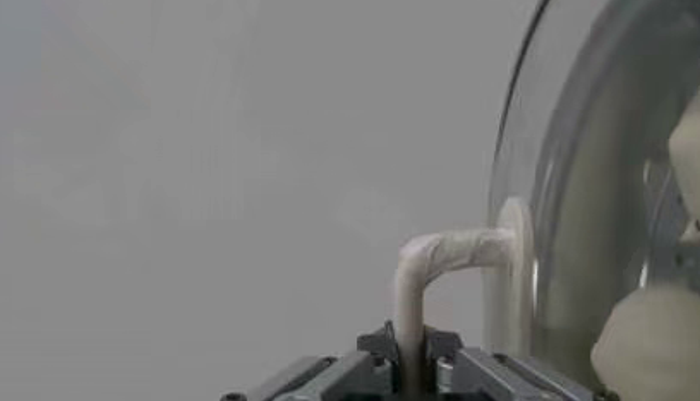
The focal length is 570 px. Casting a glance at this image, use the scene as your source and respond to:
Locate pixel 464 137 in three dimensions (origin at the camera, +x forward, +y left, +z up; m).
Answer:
(0.544, -0.111, 0.060)

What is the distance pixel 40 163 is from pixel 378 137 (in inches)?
12.21

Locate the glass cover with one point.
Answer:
[577, 148]

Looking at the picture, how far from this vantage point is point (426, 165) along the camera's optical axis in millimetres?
542

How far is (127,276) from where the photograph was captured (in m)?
0.52

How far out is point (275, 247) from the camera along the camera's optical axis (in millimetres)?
533

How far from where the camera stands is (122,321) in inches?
20.59

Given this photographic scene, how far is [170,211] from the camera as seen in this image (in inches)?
20.81

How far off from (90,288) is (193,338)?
10.3cm

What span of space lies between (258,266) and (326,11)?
0.25 meters

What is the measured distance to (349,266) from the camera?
536 mm

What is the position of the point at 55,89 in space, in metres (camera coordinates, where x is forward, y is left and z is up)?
(0.525, 0.268, 0.101)

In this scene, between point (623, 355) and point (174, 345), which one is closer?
point (623, 355)

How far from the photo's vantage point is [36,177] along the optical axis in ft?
1.71

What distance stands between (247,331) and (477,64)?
1.105 feet

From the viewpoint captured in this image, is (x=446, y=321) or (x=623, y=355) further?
(x=446, y=321)

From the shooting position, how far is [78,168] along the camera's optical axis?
52.5 centimetres
